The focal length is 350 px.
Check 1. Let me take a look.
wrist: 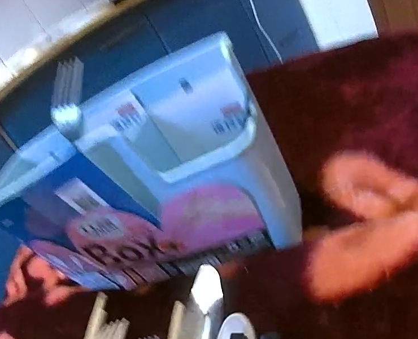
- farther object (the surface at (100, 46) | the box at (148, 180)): the surface at (100, 46)
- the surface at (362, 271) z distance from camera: 14.6 centimeters
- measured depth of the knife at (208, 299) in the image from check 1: 17.4 centimeters
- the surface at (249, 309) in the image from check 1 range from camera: 16.2 centimeters
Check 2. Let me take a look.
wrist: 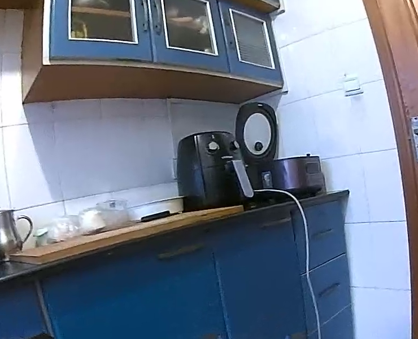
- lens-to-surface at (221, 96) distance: 164.6 centimeters
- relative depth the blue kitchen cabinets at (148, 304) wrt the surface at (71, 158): -45.9 centimeters
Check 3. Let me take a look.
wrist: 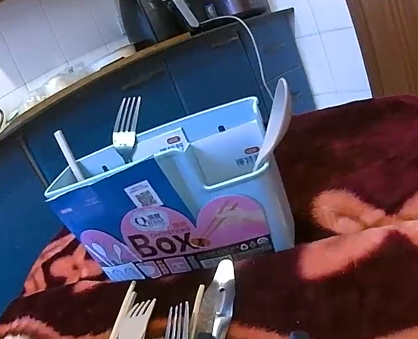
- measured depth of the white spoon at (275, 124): 23.1 centimeters
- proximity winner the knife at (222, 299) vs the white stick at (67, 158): the knife
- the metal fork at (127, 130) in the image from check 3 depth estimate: 30.6 centimeters
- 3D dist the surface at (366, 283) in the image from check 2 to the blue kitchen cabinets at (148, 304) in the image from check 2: 104.4 centimeters
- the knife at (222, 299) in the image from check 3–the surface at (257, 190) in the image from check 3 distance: 7.9 centimeters
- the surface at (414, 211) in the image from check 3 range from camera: 25.3 centimeters
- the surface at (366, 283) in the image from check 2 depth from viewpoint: 134.9 centimeters
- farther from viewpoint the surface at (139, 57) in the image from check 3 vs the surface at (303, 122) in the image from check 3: the surface at (139, 57) in the image from check 3
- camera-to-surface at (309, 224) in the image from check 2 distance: 123.2 centimeters
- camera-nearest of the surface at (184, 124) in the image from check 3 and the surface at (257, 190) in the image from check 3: the surface at (257, 190) in the image from check 3
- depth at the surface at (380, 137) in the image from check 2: 129.5 centimeters
